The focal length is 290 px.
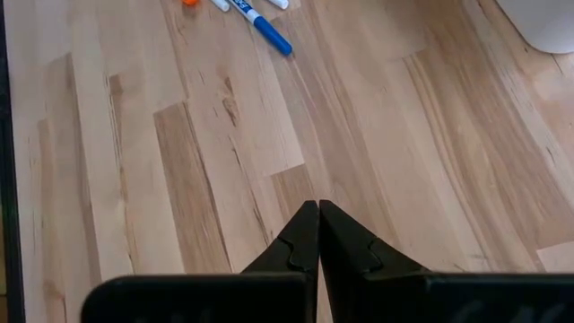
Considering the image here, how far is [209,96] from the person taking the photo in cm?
27.7

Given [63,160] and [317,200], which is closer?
[317,200]

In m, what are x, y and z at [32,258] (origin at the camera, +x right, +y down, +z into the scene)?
(-0.266, 0.099, 0.295)

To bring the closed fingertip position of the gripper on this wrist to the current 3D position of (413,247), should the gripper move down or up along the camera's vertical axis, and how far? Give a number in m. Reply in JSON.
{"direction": "down", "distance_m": 0.044}

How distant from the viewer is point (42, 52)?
344mm

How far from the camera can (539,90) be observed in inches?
8.31

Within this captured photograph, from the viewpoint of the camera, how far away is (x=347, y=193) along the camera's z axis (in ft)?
0.757

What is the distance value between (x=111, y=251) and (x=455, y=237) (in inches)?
11.71

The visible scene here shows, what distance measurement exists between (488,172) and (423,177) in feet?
0.145

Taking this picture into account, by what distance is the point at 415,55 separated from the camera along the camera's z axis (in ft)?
0.778

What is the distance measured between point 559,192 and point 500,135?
53mm

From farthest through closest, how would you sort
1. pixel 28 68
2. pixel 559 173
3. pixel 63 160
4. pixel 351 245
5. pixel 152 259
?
pixel 28 68, pixel 63 160, pixel 152 259, pixel 559 173, pixel 351 245

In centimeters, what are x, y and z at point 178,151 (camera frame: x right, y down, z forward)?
(-10.8, -1.0, 27.5)

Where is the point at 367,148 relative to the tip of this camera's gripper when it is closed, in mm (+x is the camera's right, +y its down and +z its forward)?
(50, -30, 124)

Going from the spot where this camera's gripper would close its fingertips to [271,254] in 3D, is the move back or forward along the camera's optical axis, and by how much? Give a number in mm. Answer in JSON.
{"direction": "back", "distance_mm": 44}

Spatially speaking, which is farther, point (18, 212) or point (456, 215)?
point (18, 212)

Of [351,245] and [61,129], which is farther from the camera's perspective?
[61,129]

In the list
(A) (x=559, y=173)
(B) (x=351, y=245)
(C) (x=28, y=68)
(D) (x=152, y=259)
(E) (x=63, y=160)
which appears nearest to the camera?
(B) (x=351, y=245)

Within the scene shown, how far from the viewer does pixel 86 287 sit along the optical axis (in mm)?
273

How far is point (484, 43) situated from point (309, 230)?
0.773ft

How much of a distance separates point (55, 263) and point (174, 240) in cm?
13.7

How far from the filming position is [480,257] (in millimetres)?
201

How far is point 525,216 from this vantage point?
199 mm

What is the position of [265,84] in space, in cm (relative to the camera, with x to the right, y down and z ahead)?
(-2.4, -7.1, 26.5)

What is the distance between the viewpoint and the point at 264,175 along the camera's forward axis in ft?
0.820

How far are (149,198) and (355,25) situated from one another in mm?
246

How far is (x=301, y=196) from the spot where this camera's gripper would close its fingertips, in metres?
0.130
